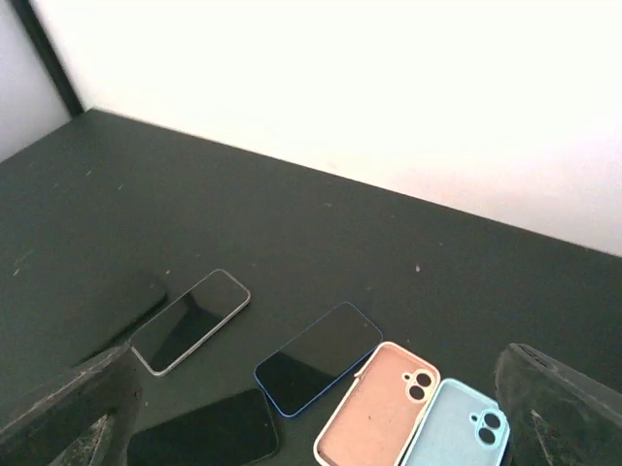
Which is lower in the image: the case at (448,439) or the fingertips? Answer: In the image, the case at (448,439) appears lower than the fingertips.
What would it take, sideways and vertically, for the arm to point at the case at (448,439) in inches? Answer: 5.3 inches right and 10.9 inches down, roughly.
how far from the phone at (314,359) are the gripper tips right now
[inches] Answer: The phone at (314,359) is 14.1 inches away.
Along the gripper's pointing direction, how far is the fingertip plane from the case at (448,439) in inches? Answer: Estimated 7.1 inches.
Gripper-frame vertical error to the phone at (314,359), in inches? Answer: Move 9.8 inches down.
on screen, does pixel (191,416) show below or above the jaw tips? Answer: In the picture, pixel (191,416) is below the jaw tips.
